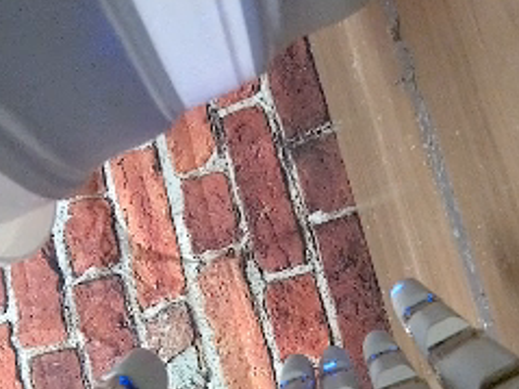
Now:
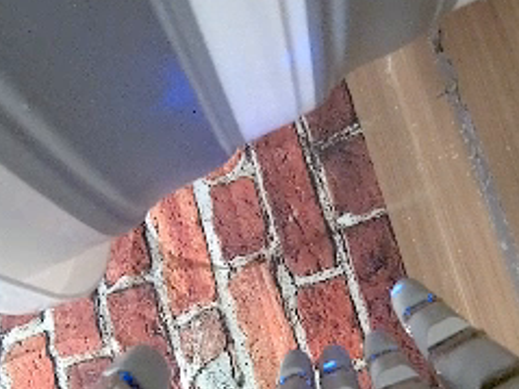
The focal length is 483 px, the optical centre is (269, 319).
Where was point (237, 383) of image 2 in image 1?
[204, 378]
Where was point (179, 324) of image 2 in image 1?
[146, 318]
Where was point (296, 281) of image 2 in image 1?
[265, 277]
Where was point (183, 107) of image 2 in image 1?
[111, 58]
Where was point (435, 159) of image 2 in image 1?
[396, 151]
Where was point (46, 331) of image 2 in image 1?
[9, 321]
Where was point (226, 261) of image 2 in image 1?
[196, 255]
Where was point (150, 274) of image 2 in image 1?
[118, 266]
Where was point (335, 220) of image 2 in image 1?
[306, 217]
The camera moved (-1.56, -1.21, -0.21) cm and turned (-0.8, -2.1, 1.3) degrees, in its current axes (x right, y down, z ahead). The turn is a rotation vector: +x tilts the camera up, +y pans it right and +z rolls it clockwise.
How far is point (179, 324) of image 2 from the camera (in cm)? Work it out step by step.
Match in image 1: (146, 318)
Lens distortion: small
Without the rotation = (146, 318) rotated by (0.8, 2.1, -1.3) degrees = (165, 314)
Shift in x = 165 - 179 = -14 px
Pixels from centre = 165 - 269 = -104 px
Depth = (focal length · move right - pixels from centre · move ahead) / shift = (483 · (-1.56) - (-104) · (-0.21)) / (-14) = (-753.48 - 21.84) / (-14) = -775.32 / (-14) = 55.4 cm
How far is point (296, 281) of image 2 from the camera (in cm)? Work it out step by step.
Match in image 1: (265, 277)
Lens distortion: small
Without the rotation = (265, 277) rotated by (0.8, 2.1, -1.3) degrees = (282, 270)
Shift in x = 282 - 296 = -14 px
Pixels from centre = 282 - 269 = 13 px
Depth = (focal length · move right - pixels from centre · move ahead) / shift = (483 · (-1.56) - 13 · (-0.21)) / (-14) = (-753.48 - (-2.73)) / (-14) = -750.75 / (-14) = 53.6 cm
